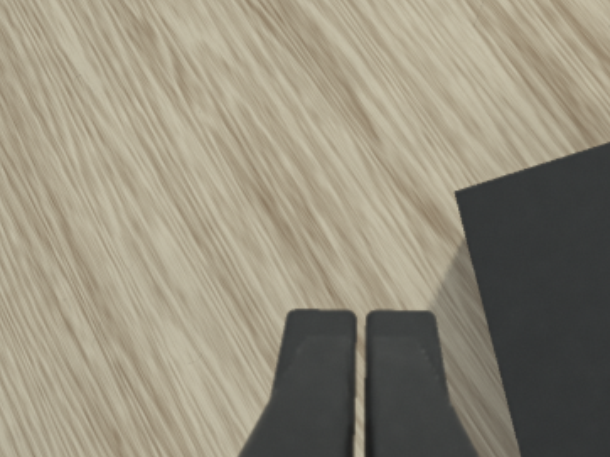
Is the box near (593, 341) on the left or right of the gripper as seen in the photo? -> Right.
Does reaching point (191, 263) mean moving the hand left or right? -> Left.
depth of the box near (593, 341)
No need to be exact. -> 8 inches.
How far does the hand have to reach forward to get level with point (191, 263)? No need to be exact. -> 6 inches.
